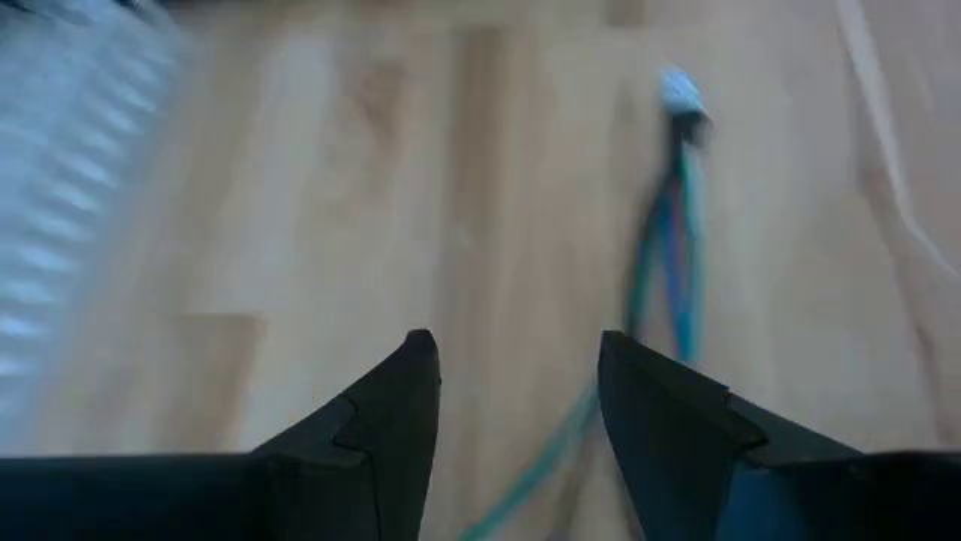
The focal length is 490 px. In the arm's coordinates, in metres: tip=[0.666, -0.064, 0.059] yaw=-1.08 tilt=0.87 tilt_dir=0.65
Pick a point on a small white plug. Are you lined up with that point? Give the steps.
Small white plug: pixel (679, 90)
Spot straight below the gripper: (541, 409)
Offset right in the picture ≈ 0.063 m
Offset up in the picture ≈ 0.122 m
Picture right, in the arm's axes = (cos(yaw), sin(yaw)) = (cos(-1.08), sin(-1.08)) = (0.471, -0.882)
Picture up, in the arm's axes = (-sin(yaw), cos(yaw)) = (0.882, 0.471)
Move = offset right × picture right + offset up × picture up = 0.063 × (0.471, -0.882) + 0.122 × (0.882, 0.471) = (0.137, 0.002) m
New position = tip + move = (0.666, -0.064) + (0.137, 0.002) = (0.803, -0.062) m
Length of the move = √(0.137² + 0.002²) = 0.137 m
Lined up (within 0.02 m)? 0.137 ≥ 0.02, so no
